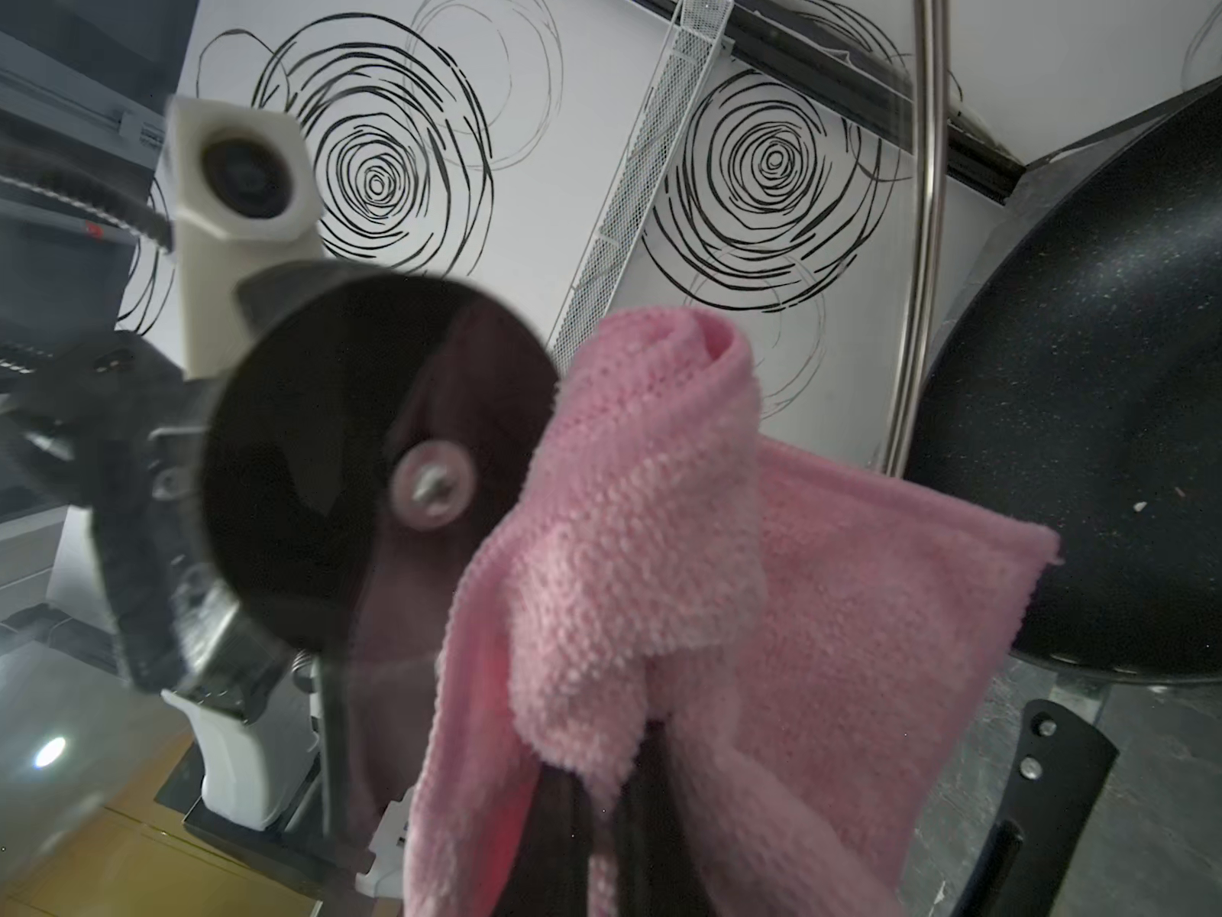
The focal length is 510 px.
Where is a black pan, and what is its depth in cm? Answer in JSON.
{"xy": [1153, 397], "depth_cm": 31.6}
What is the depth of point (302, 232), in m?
0.15
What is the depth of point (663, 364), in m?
0.07
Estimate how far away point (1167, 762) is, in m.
0.25
